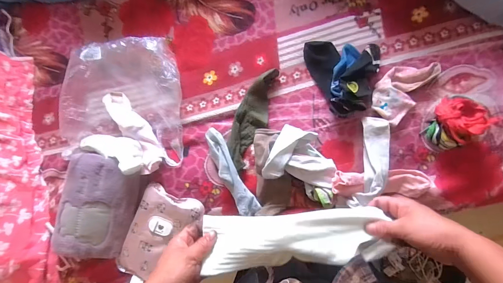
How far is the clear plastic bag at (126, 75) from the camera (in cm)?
68.3
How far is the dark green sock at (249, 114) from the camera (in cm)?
65.7
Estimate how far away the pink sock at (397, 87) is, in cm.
62.2
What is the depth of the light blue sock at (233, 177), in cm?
64.8
